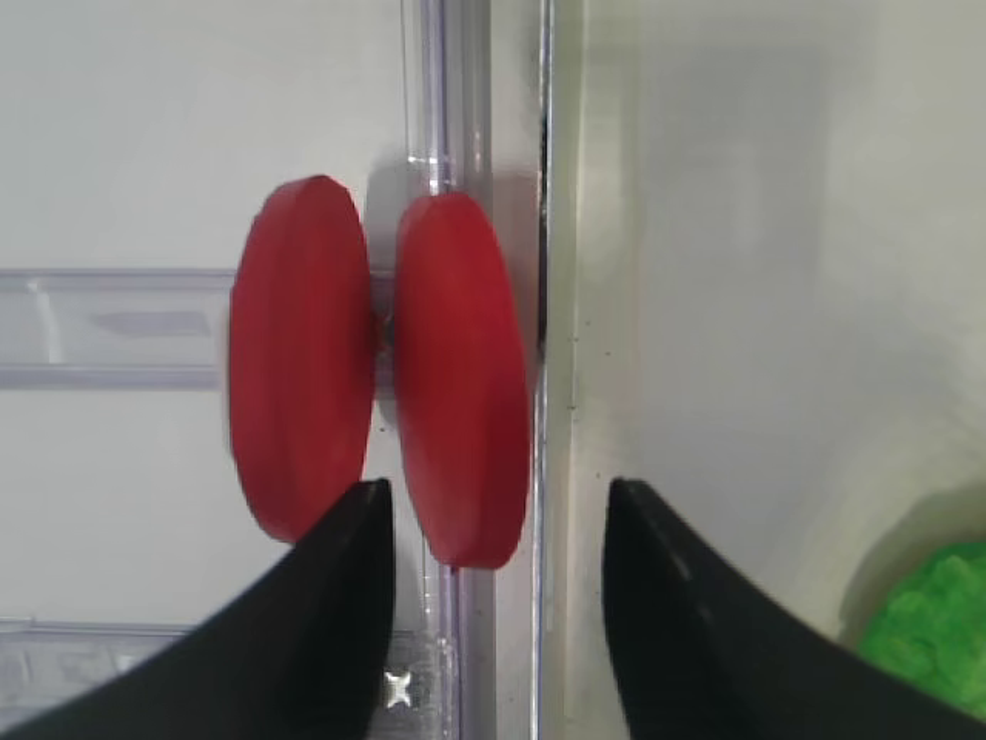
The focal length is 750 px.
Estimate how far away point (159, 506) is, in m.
0.231
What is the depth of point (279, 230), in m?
0.138
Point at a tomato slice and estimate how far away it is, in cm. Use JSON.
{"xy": [459, 384], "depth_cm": 14.1}
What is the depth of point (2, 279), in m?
0.216
